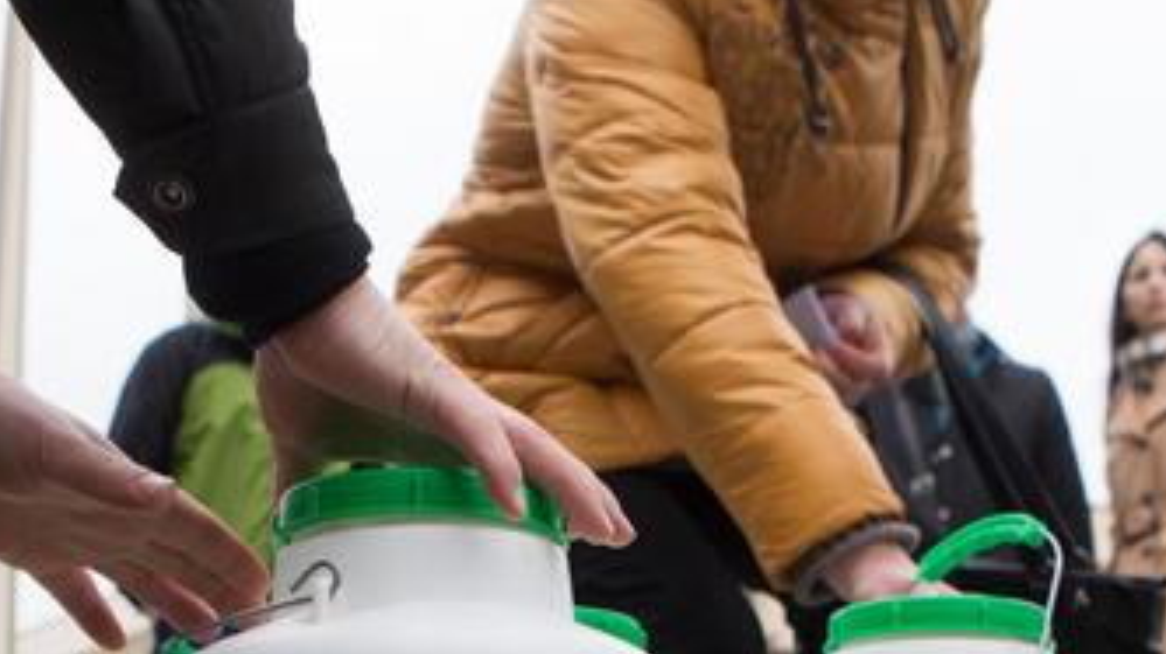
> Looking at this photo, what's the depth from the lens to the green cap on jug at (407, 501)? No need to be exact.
about 1.3 metres
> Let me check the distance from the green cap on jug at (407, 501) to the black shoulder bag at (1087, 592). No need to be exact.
about 0.7 metres
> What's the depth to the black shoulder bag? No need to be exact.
about 1.9 metres
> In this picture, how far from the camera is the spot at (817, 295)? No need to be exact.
about 1.9 metres
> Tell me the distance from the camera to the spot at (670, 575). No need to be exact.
about 1.9 metres
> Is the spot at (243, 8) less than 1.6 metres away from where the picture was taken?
yes
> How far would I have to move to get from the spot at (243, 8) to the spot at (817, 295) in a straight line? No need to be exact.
about 0.7 metres
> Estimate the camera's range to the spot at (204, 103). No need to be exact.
about 1.3 metres
